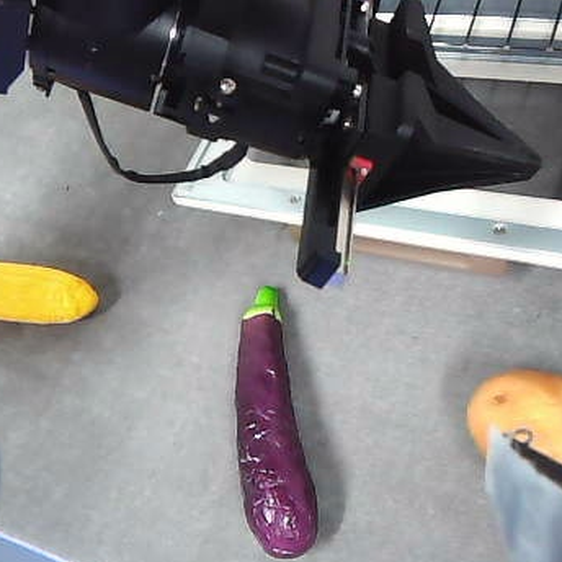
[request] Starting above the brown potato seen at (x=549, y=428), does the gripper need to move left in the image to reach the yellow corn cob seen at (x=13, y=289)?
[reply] yes
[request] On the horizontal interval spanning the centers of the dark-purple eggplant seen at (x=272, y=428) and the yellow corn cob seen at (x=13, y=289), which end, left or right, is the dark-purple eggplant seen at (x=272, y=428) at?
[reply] right
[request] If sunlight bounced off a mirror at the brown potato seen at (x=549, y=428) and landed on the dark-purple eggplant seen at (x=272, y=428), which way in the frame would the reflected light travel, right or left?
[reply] left
